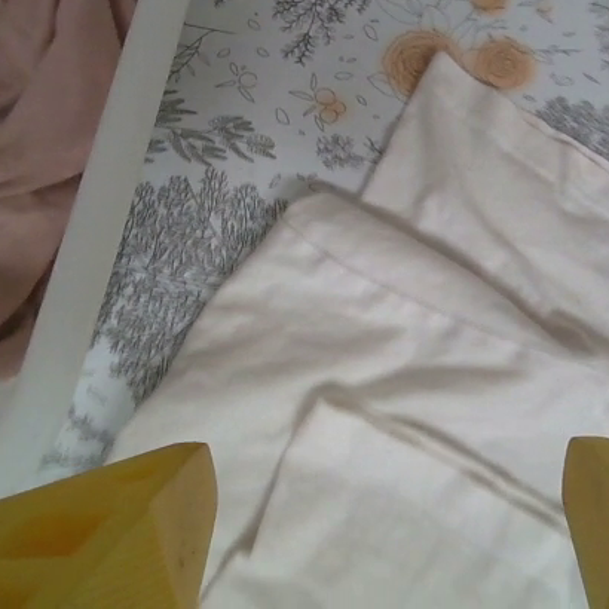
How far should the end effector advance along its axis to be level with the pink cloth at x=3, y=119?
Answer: 14.6 centimetres
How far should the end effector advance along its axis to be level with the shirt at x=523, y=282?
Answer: 16.9 centimetres
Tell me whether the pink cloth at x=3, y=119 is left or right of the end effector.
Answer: left
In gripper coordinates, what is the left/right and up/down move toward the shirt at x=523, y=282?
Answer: right 6.5 centimetres, down 5.9 centimetres
